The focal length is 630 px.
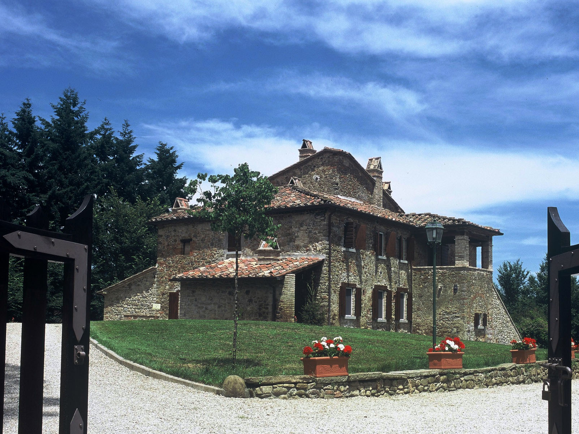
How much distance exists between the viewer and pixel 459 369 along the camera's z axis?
47.4 ft

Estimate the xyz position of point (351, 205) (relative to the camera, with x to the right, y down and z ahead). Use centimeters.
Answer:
(285, -54, 2866)

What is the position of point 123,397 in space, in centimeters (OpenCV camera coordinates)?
(-292, 318, 1117)

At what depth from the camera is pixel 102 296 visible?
134 feet

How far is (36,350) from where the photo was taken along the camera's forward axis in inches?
119

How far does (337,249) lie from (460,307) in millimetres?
7648

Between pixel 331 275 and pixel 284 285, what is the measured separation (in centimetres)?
249

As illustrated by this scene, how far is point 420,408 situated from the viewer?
11.1 meters

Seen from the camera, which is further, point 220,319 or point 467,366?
point 220,319

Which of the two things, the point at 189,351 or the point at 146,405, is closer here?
the point at 146,405

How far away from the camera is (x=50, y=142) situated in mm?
39766

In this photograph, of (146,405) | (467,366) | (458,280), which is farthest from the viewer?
(458,280)

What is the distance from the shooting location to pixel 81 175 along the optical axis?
4074 cm

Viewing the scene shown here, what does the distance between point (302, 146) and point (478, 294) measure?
12.8m

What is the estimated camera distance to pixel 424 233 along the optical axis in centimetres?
3235

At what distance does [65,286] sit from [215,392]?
9.06 meters

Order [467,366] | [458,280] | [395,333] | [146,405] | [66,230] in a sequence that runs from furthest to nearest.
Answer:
[458,280] → [395,333] → [467,366] → [146,405] → [66,230]

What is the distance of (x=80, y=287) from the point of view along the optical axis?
10.6 feet

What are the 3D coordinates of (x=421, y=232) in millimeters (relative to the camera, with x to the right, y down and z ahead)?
(6831, 795, 32134)

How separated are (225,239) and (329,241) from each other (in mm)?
5925

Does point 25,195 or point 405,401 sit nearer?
point 405,401

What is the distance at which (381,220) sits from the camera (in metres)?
29.6

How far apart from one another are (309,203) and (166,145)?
27823 millimetres
